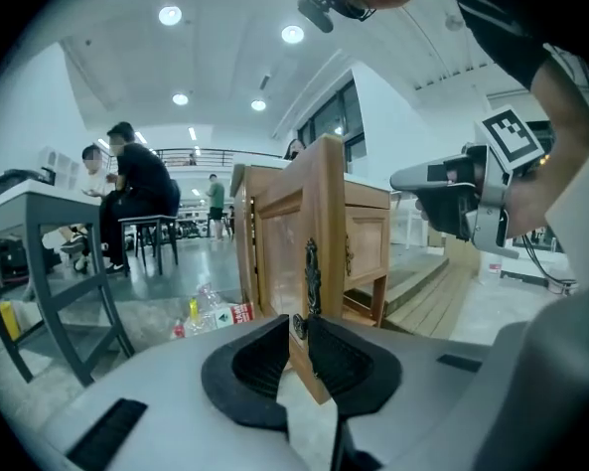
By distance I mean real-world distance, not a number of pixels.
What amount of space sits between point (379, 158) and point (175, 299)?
3.35m

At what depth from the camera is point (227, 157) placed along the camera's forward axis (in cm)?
542.7

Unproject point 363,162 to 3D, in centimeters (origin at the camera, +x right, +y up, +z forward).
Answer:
(159.8, 173.3, 315.9)

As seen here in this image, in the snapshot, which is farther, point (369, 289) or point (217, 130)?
point (217, 130)

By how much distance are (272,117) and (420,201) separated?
7.16m

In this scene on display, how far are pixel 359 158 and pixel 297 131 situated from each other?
11.670 feet

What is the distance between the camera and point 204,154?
5023 millimetres

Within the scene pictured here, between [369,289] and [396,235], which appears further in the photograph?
[396,235]

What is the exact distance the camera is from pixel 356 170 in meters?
3.38

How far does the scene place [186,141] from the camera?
4644mm

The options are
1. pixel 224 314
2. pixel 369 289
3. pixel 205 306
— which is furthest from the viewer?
pixel 369 289

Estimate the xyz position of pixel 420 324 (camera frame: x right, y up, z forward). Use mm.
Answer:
(643, -451, 553)

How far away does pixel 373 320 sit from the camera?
610 mm

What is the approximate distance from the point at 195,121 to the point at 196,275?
6845 mm

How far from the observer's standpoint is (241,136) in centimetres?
550.7

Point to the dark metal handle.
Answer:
[312, 270]

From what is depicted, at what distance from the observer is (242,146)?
220.62 inches

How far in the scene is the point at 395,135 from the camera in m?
2.06
